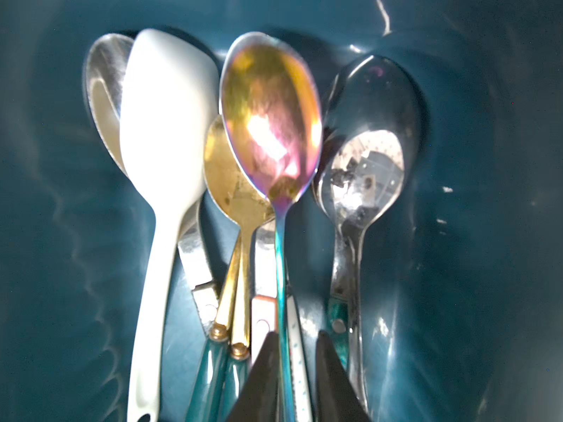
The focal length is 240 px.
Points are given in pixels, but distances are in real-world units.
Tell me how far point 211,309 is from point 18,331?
62 mm

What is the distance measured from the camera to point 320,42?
0.086 metres

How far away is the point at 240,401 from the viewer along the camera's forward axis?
0.206 ft

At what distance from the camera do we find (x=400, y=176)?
0.281ft

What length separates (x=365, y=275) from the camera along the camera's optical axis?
0.114 meters

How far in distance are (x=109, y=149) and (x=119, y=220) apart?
0.028 metres

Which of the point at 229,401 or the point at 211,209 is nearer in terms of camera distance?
the point at 229,401

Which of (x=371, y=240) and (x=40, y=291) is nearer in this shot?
(x=40, y=291)

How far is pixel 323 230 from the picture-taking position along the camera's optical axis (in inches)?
4.26

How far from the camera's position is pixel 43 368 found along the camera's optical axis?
0.264ft

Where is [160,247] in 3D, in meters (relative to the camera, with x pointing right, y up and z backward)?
(-0.052, -0.015, -0.105)

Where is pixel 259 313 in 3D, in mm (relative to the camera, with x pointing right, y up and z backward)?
(-9, -41, -101)

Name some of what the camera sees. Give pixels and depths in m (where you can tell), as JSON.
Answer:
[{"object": "mirror-bright silver spoon", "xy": [365, 164]}, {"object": "gold spoon", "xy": [233, 193], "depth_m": 0.095}]

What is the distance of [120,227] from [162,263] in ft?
0.074

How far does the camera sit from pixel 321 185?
0.293 ft

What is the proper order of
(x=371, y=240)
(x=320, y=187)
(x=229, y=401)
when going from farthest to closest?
(x=371, y=240) → (x=320, y=187) → (x=229, y=401)

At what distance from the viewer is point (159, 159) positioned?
0.290 feet

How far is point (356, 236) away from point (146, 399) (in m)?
0.126
